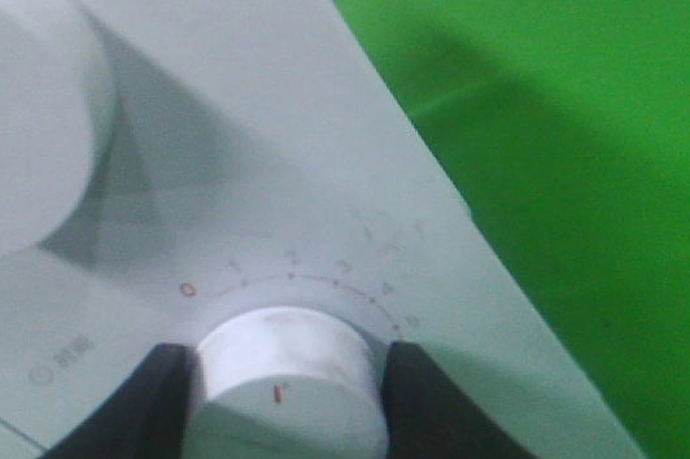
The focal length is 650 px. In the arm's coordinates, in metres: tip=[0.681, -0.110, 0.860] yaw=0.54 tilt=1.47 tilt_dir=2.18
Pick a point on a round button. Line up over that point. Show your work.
Round button: pixel (288, 432)
Spot straight below the gripper: (283, 395)
Gap right in the picture ≈ 0.003 m
Gap up in the picture ≈ -0.014 m
Picture right, in the arm's axes = (cos(yaw), sin(yaw)) = (cos(0.54), sin(0.54)) = (0.858, 0.514)
Picture up, in the arm's axes = (-sin(yaw), cos(yaw)) = (-0.514, 0.858)
Move = gap right × picture right + gap up × picture up = 0.003 × (0.858, 0.514) + (-0.014) × (-0.514, 0.858) = (0.010, -0.010) m
Goal = tip + move = (0.681, -0.110) + (0.010, -0.010) = (0.691, -0.120) m
Length of the move = √(0.010² + (-0.010)²) = 0.014 m
Lined up already (within 0.02 m)? 0.014 < 0.02, so yes
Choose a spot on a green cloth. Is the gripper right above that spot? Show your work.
Green cloth: pixel (536, 58)
Spot straight below the gripper: (283, 395)
Gap right in the picture ≈ 0.125 m
Gap up in the picture ≈ 0.286 m
Picture right, in the arm's axes = (cos(yaw), sin(yaw)) = (cos(0.54), sin(0.54)) = (0.858, 0.514)
Picture up, in the arm's axes = (-sin(yaw), cos(yaw)) = (-0.514, 0.858)
Move = gap right × picture right + gap up × picture up = 0.125 × (0.858, 0.514) + 0.286 × (-0.514, 0.858) = (-0.040, 0.310) m
Goal = tip + move = (0.681, -0.110) + (-0.040, 0.310) = (0.641, 0.200) m
Length of the move = √((-0.040)² + 0.310²) = 0.313 m
Lined up (within 0.02 m)? 0.313 ≥ 0.02, so no
